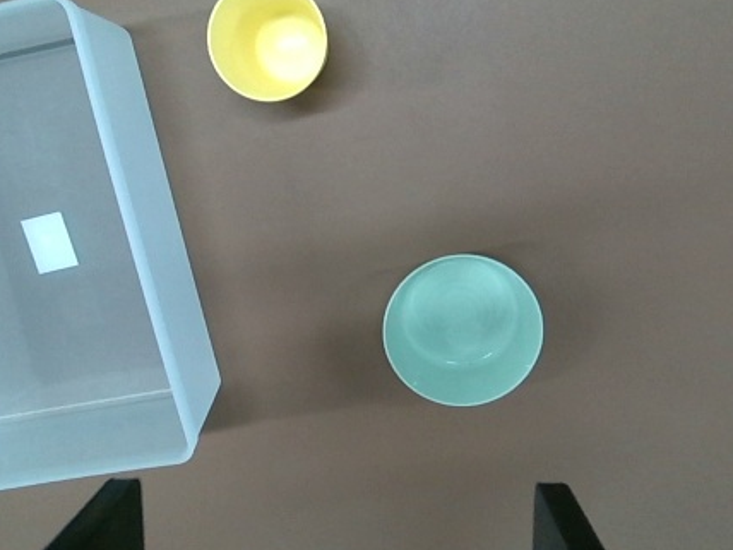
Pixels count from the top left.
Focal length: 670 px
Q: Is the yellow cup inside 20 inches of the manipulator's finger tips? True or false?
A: True.
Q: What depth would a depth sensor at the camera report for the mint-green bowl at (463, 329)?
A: 21.2 inches.
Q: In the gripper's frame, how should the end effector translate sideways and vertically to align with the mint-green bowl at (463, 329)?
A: 2.9 inches right, 1.6 inches down.
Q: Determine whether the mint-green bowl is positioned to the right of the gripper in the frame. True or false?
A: True.
